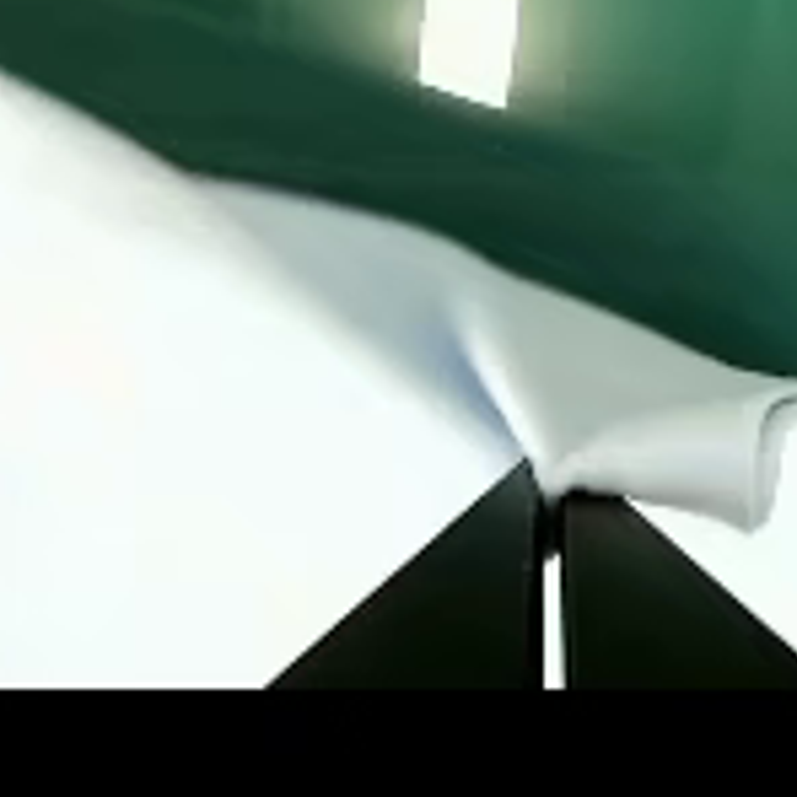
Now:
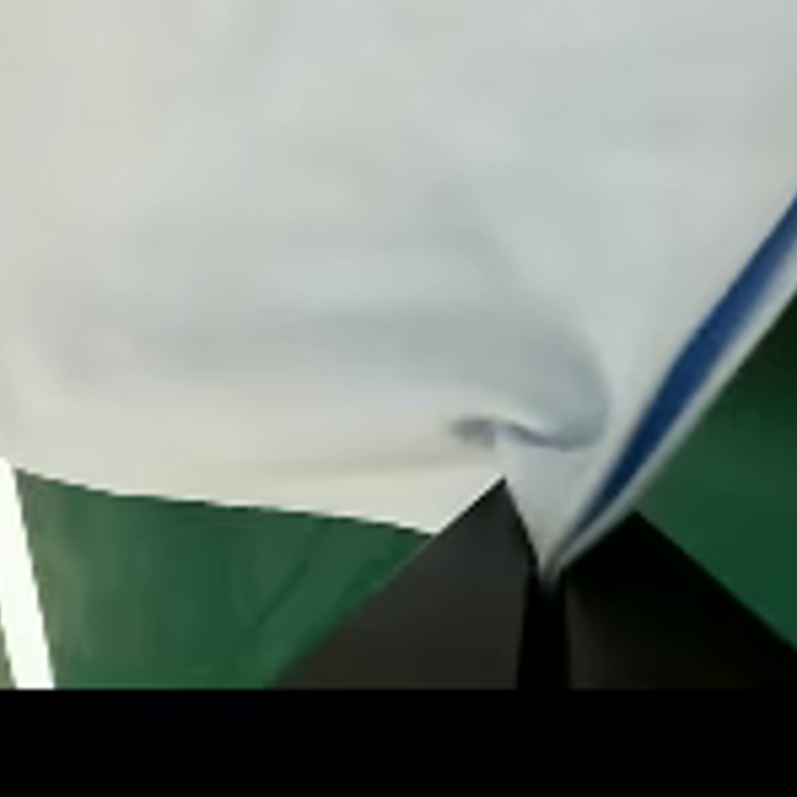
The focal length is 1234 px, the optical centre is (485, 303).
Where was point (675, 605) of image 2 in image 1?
on the gripper
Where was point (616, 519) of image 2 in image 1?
on the gripper
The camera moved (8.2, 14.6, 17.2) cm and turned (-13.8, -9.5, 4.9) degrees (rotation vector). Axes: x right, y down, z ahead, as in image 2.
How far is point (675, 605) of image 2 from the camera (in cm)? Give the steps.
Match in image 1: it moves with the camera, so can't triangulate
Depth: about 11.8 cm
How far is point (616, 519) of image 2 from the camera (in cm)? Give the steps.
Match in image 1: it moves with the camera, so can't triangulate
Depth: about 14.3 cm
